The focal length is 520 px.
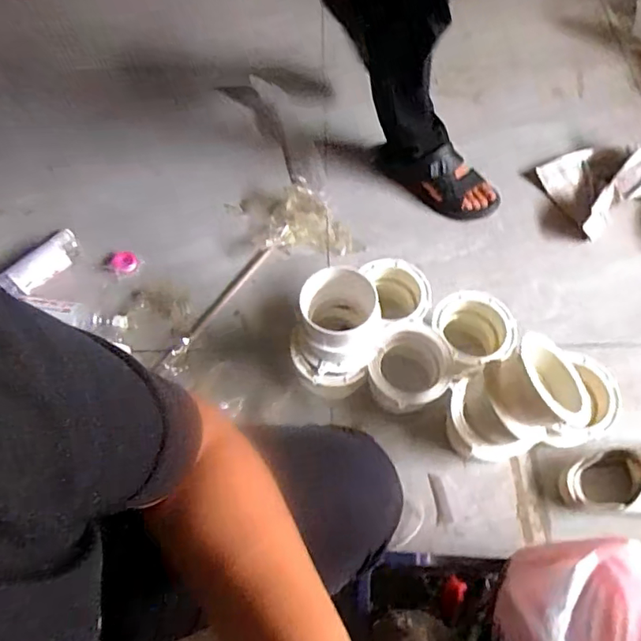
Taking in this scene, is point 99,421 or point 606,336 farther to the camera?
point 606,336

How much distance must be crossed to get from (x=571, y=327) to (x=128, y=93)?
1.266 metres

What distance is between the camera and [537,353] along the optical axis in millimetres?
752

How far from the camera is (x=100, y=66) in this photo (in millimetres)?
1401

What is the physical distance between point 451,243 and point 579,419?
49.4cm

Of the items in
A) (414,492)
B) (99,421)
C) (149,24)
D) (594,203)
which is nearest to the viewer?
(99,421)

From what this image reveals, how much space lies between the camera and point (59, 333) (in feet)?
0.996

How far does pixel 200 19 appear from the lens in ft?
5.022

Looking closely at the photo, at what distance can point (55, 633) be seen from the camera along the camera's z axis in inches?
11.15

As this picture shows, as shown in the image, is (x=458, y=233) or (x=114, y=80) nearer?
(x=458, y=233)

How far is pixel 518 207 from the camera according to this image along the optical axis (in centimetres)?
114.5

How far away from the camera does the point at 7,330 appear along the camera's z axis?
0.291m

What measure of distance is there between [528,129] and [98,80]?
1.144 meters

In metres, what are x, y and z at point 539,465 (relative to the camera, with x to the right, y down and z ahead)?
(0.371, 0.245, 0.876)

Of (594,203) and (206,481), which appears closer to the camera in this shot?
(206,481)

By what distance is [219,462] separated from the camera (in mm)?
356

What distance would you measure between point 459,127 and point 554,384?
2.524 ft

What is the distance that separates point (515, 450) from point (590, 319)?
38.6 cm

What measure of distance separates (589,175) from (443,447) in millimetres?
719

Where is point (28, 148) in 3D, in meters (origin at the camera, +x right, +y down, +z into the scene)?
(-0.782, -0.461, 1.383)

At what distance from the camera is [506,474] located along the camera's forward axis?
0.852 metres

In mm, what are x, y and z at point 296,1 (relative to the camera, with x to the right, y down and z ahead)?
(-66, -882, 1429)

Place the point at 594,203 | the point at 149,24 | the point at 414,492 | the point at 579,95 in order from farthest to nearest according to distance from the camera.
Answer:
the point at 149,24 > the point at 579,95 > the point at 594,203 > the point at 414,492
